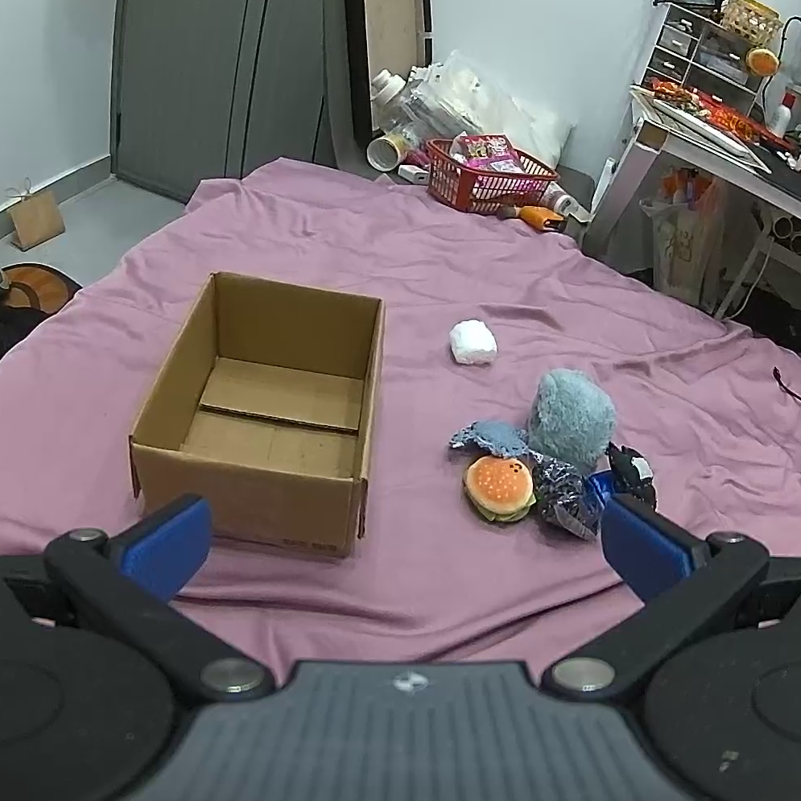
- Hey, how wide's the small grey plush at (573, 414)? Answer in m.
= 0.073
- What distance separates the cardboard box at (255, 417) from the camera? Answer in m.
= 0.506
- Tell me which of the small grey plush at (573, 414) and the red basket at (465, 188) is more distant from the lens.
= red basket
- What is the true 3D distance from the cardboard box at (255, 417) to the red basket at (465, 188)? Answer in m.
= 0.538
